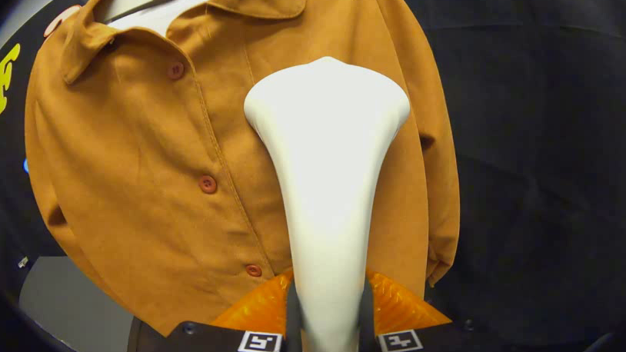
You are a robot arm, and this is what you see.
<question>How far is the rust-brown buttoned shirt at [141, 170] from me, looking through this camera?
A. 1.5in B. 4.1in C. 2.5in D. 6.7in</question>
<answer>D</answer>
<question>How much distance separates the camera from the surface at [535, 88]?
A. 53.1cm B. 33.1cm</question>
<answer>B</answer>
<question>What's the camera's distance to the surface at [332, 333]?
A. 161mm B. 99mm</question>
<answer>B</answer>
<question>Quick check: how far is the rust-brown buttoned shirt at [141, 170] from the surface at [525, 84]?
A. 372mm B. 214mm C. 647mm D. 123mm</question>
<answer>C</answer>
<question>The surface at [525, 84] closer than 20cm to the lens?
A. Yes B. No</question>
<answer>B</answer>
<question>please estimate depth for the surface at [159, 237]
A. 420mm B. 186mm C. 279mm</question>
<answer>B</answer>
